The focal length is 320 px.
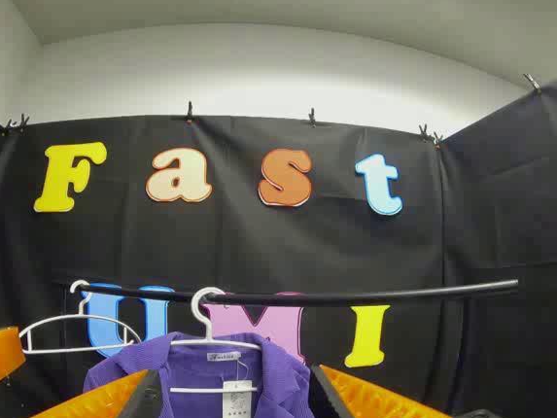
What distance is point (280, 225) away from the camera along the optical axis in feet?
3.316

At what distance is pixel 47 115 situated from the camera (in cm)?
130.8

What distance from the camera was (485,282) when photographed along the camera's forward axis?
2.975 ft

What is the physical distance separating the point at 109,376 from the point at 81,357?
60.2 centimetres

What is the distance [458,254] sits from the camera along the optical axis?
1.038 meters

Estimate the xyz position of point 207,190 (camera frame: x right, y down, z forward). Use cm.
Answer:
(-23.3, -7.3, 101.1)

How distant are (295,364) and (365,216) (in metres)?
0.743

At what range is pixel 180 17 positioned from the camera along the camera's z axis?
1.645m

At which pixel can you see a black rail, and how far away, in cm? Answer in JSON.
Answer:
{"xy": [366, 296], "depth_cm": 33.8}

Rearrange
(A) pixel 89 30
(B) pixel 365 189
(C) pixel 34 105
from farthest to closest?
1. (A) pixel 89 30
2. (C) pixel 34 105
3. (B) pixel 365 189

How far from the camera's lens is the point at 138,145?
3.370ft

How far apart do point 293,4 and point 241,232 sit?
177.4 centimetres

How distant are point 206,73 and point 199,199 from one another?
1.012 m

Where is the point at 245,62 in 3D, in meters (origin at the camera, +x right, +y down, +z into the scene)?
(-0.162, -0.974, 1.635)

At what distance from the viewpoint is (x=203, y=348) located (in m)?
0.417

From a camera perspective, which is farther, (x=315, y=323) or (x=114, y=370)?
(x=315, y=323)

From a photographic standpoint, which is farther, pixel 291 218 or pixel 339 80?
pixel 339 80

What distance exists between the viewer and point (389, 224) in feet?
3.581

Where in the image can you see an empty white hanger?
[77, 330]
